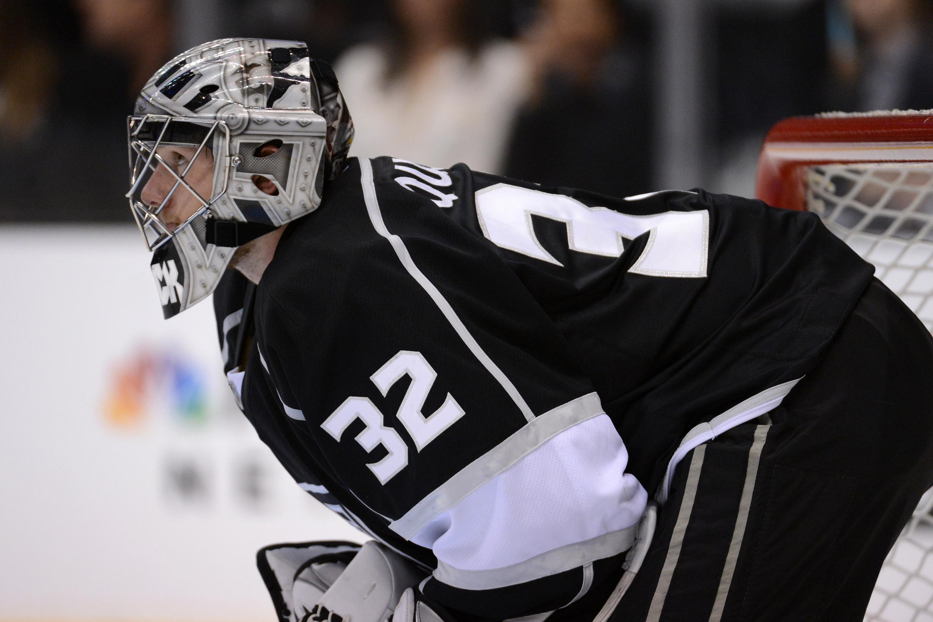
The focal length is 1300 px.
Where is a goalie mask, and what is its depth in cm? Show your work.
Location: (229, 155)
Opposite edges: (154, 276), (301, 43)
Size in pixels = sqrt((301 - 154)^2 + (276 - 43)^2) = 275 px
Physical size ≈ 31.4 cm
Depth = focal length * physical size / size in pixels = 1300 * 31.4 / 275 = 148.4 cm
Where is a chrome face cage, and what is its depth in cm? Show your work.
Location: (154, 160)
Opposite edges: (148, 249), (186, 117)
Size in pixels = sqrt((186 - 148)^2 + (249 - 117)^2) = 137 px
Physical size ≈ 15.8 cm
Depth = focal length * physical size / size in pixels = 1300 * 15.8 / 137 = 149.9 cm
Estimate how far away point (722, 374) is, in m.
1.450
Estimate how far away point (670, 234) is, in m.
1.512
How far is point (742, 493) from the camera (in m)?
1.410
